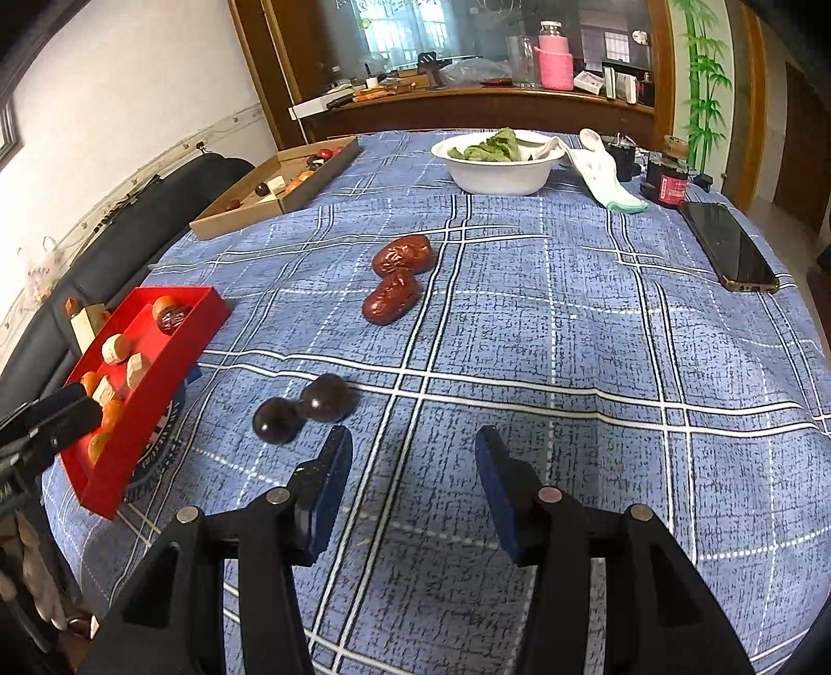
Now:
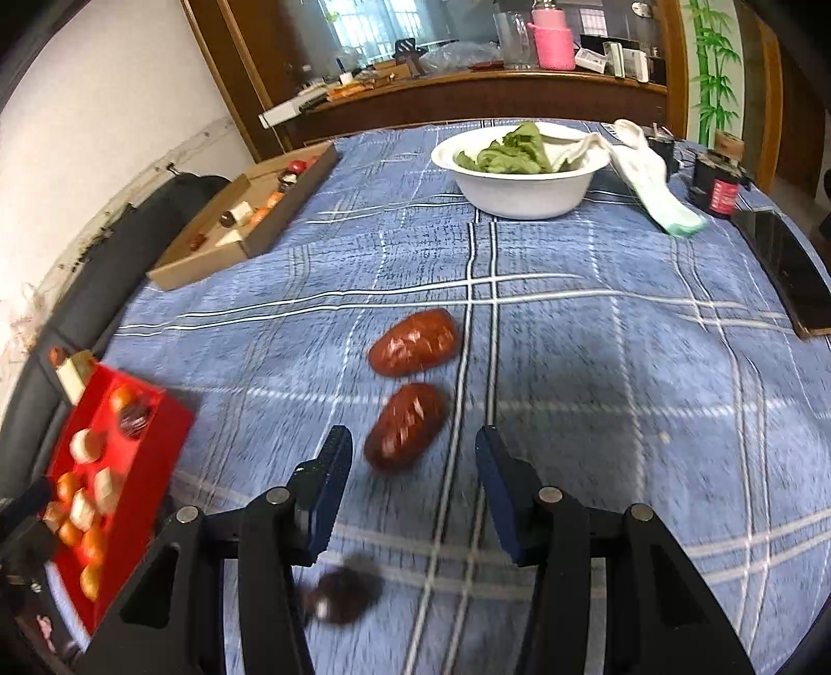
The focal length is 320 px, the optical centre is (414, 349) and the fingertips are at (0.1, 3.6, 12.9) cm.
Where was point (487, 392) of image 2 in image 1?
[448, 286]
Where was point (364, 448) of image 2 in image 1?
[362, 307]
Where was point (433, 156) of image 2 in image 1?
[432, 149]
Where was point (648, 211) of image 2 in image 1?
[593, 194]
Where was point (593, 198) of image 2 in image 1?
[555, 188]
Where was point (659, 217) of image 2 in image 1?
[600, 198]
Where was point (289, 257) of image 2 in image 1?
[318, 213]
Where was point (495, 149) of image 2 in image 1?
[479, 146]
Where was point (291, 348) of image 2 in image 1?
[315, 265]
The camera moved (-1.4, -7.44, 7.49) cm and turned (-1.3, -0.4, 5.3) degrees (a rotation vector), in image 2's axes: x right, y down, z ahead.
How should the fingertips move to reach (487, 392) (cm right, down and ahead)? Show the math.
Match in image 1: (448, 286)
Lens distortion: small
Corrected for the turn = (448, 286) rotated by (1.3, 0.4, -5.3) degrees = (444, 275)
Parallax in y = 275 - 392 = -117 px
Pixels from centre = 275 - 349 = -74 px
Depth = (focal length * move down - pixels from centre * move ahead) / parallax = (320 * (-7.44) - (-74) * 7.49) / (-117) = (-2380.8 - (-554.26)) / (-117) = -1826.54 / (-117) = 15.6 cm
Right of the camera: about 3.7 cm
Down from the camera: about 2.2 cm
Offset = (right, down, depth) - fingertips = (3.7, 2.2, 15.6) - (0.1, 3.6, 12.9) = (3.6, -1.4, 2.7) cm
Is that point where the fingertips would close? no
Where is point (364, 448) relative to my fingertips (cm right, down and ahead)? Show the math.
Match in image 1: (362, 307)
Lens distortion: small
Corrected for the turn = (362, 307) rotated by (1.3, 0.4, -5.3) degrees = (360, 305)
Parallax in y = 305 - 448 = -143 px
Pixels from centre = 305 - 349 = -44 px
Depth = (focal length * move down - pixels from centre * move ahead) / parallax = (320 * (-7.44) - (-44) * 7.49) / (-143) = (-2380.8 - (-329.56)) / (-143) = -2051.24 / (-143) = 14.3 cm
Right of the camera: about -2.3 cm
Down from the camera: about 4.6 cm
Offset = (right, down, depth) - fingertips = (-2.3, 4.6, 14.3) - (0.1, 3.6, 12.9) = (-2.4, 1.0, 1.4) cm
Is that point where the fingertips would close? maybe
